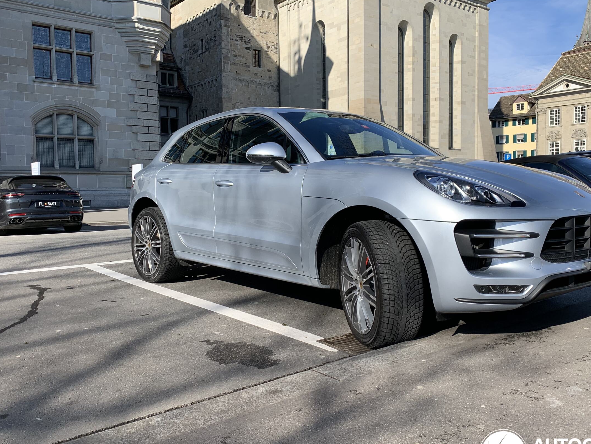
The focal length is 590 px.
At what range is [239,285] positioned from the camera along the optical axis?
6.06 meters

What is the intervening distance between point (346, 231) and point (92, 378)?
5.88ft

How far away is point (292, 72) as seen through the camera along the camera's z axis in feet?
145

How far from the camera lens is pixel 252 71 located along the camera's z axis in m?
43.7

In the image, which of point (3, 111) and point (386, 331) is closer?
point (386, 331)

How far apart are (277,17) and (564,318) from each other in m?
44.3

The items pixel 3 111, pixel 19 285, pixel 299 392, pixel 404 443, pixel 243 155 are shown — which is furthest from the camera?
pixel 3 111

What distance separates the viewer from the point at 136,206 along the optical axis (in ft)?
21.3

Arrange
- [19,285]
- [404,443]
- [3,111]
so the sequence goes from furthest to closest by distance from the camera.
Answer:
1. [3,111]
2. [19,285]
3. [404,443]

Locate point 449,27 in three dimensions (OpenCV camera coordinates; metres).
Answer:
(11.43, -14.40, 43.36)

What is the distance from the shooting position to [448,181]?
3.55 meters

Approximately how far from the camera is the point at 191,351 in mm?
3833

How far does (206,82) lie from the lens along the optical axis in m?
43.9

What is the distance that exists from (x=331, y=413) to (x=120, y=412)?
1013mm

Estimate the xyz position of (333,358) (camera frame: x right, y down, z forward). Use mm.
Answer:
(230, 836, 3615)

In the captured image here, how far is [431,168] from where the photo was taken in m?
3.80

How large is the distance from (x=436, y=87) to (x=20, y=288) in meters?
40.2

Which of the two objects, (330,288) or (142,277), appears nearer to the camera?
(330,288)

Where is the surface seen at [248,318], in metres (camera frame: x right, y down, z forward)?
(-0.37, 0.76, 4.66)

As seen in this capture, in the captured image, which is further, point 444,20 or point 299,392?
point 444,20

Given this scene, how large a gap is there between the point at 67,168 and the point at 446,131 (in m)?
28.3

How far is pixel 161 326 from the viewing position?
446 centimetres

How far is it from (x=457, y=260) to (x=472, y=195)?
0.40 meters
